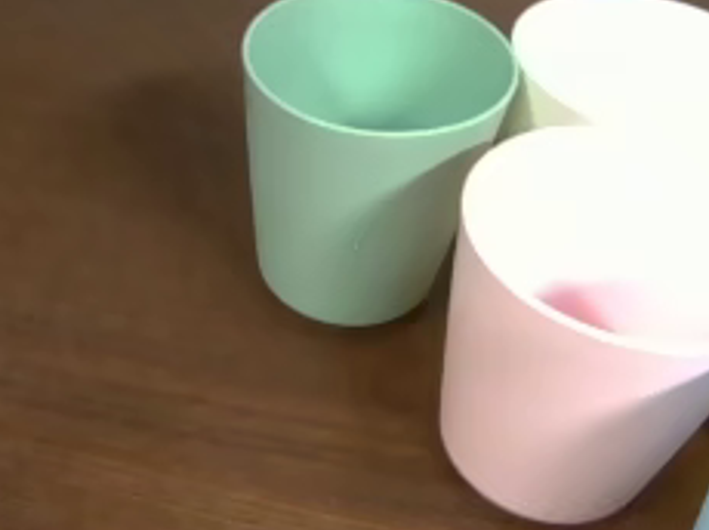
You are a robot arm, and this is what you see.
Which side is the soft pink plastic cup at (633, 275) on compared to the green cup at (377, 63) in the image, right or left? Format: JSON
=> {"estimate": "right"}
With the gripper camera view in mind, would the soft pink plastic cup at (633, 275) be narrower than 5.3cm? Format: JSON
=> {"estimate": false}
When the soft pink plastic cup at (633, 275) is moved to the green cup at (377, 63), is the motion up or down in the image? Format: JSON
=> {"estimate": "up"}
